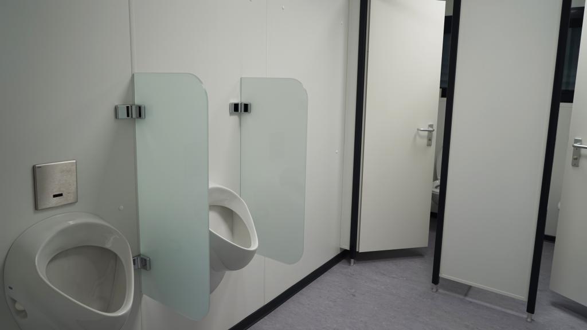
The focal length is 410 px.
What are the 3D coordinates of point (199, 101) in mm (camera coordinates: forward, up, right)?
(1222, 191, -282)

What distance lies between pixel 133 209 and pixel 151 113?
371 millimetres

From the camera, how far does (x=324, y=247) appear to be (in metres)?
2.78

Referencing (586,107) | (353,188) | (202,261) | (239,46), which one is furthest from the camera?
(353,188)

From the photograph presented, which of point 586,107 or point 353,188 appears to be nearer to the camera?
point 586,107

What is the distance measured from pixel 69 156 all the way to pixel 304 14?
151 centimetres

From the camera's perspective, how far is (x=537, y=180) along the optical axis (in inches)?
86.1

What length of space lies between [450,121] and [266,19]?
1.22 metres

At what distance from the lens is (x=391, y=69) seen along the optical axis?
2742 millimetres

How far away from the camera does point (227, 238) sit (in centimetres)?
186

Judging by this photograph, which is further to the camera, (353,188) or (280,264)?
(353,188)

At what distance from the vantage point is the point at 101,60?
1.31 m

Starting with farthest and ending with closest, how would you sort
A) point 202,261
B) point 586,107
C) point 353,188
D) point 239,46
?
point 353,188 > point 586,107 > point 239,46 > point 202,261

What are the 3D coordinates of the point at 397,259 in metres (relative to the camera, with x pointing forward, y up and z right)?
(3.07, -0.71, 0.79)

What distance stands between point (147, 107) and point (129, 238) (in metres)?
0.49

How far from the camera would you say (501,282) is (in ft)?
7.75

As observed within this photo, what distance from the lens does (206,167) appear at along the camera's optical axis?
1.26 meters

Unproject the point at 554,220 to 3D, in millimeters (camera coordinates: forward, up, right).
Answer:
(3305, -451, 2122)

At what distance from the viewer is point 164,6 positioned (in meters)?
1.48

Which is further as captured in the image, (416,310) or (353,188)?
(353,188)

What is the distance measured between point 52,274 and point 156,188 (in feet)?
1.31

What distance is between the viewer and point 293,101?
5.68ft

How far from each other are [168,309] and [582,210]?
221 centimetres
